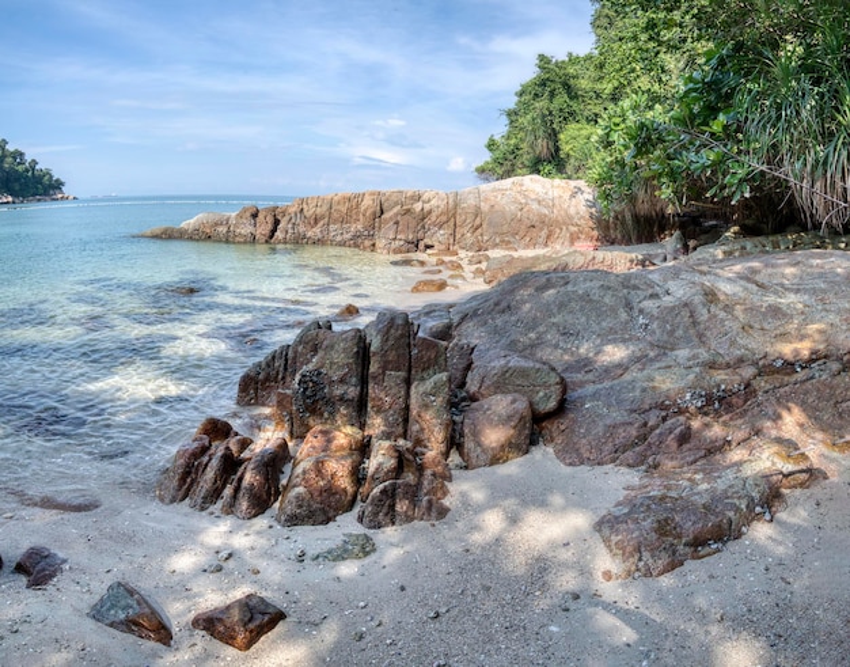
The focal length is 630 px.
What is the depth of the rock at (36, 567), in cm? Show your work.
Edge pixels: (27, 587), (62, 557)
Physical size ≈ 31.4 cm
Size in the image = √((62 - 27)² + (587 - 557)²) = 46 px
Depth = focal length · physical size / size in the image = 630 · 31.4 / 46 = 430.0 cm
